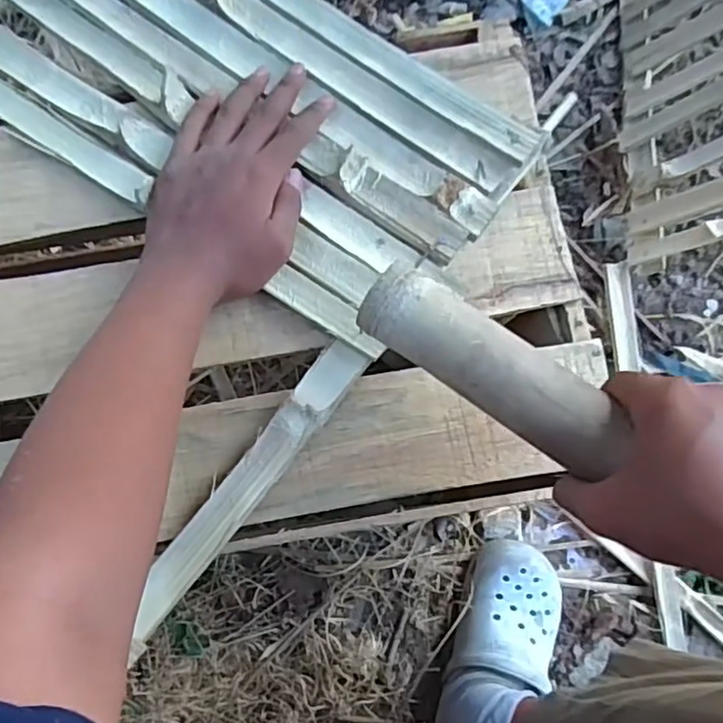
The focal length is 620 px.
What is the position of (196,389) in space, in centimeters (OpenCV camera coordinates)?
(-21.9, 4.1, 77.9)

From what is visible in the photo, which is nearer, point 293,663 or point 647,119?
point 293,663

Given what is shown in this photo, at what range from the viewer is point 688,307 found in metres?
0.89

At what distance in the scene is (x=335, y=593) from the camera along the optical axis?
2.356ft

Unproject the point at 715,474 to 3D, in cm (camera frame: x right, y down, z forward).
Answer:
(16.0, 5.7, 31.2)

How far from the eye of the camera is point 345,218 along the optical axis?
0.47 meters

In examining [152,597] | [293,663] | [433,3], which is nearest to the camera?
[152,597]

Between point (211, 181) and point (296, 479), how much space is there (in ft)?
0.70

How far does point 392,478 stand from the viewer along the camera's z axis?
0.44 m

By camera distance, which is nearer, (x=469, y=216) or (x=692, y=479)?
(x=692, y=479)

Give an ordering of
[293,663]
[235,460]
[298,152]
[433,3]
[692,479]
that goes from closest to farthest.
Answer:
[692,479]
[235,460]
[298,152]
[293,663]
[433,3]

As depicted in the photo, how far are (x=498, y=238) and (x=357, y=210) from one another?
110mm

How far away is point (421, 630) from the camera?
0.72m

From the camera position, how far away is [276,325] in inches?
17.99

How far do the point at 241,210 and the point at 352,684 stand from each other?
0.56 meters

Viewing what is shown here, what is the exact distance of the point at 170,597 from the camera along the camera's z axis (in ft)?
1.25

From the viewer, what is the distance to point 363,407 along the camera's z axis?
0.45 metres

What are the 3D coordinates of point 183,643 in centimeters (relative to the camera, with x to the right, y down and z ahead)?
(-20.2, 31.9, 63.0)

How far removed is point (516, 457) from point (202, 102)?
34.2 centimetres

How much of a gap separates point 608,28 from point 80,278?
2.766 feet

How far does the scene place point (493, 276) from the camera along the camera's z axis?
1.607ft

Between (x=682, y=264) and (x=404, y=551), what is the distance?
0.52 meters

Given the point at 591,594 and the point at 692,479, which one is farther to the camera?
the point at 591,594
